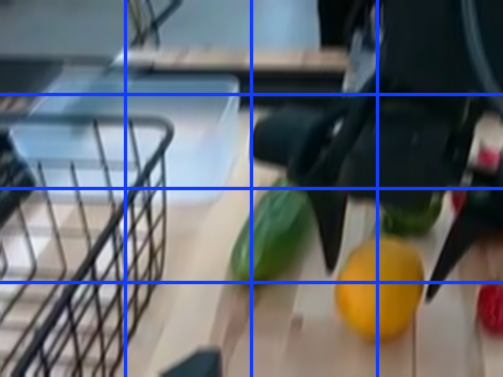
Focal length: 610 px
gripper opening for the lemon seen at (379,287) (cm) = 6
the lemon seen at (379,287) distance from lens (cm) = 39
